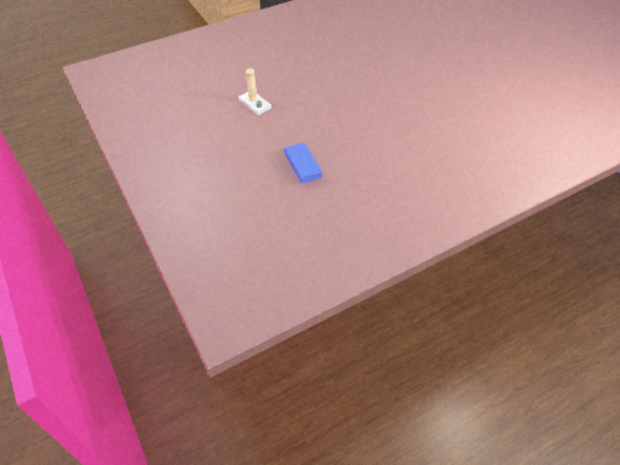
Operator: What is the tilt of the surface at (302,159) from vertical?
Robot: 90 deg
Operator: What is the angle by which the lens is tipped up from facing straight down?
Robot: 39 deg
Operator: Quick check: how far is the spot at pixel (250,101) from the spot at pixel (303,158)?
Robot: 218mm
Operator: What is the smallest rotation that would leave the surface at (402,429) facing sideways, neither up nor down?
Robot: 90 deg
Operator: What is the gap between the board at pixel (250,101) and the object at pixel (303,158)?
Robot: 133mm
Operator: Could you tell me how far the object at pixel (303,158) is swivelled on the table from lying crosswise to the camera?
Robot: 67 deg
